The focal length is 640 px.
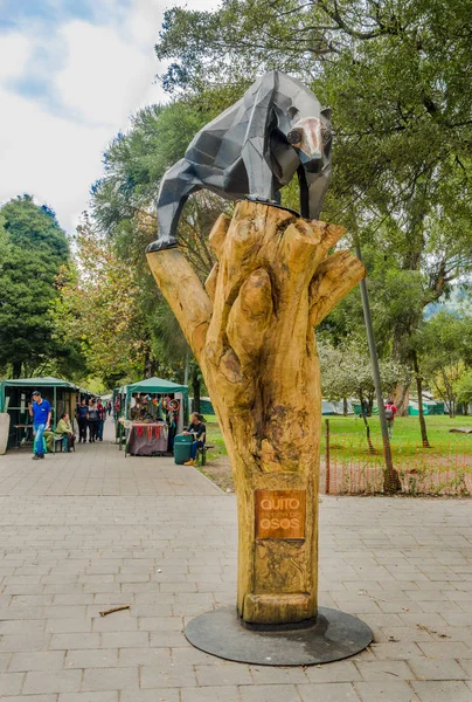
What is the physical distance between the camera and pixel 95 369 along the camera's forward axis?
3709 cm

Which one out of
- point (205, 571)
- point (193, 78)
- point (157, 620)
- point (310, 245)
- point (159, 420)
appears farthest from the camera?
point (159, 420)

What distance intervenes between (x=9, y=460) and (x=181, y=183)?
1405 cm

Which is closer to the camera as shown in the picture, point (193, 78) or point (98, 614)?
point (98, 614)

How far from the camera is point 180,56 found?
12.6 m

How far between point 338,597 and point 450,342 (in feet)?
61.7

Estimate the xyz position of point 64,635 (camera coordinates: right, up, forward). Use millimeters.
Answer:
(-1269, -2109, 4762)

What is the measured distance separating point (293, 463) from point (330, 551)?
307 centimetres

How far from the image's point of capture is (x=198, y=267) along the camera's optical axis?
21.8m

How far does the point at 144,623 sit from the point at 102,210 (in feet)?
66.2

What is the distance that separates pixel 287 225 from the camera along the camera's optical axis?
14.1ft

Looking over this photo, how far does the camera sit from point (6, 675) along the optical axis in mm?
4062

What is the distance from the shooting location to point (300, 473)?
191 inches

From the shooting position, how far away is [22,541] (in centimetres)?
770

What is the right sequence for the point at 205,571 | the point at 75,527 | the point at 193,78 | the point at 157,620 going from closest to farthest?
the point at 157,620 < the point at 205,571 < the point at 75,527 < the point at 193,78

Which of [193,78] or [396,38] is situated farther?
[193,78]

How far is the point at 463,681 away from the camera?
4047 millimetres

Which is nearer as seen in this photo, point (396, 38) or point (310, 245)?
point (310, 245)

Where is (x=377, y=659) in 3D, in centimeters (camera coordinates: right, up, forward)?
(97, -211, 440)

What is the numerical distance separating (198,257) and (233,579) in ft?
53.9

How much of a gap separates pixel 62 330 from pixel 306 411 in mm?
29446

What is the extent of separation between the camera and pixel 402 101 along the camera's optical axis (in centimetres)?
878

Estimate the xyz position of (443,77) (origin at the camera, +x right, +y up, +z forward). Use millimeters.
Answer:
(2797, 3679, 8664)
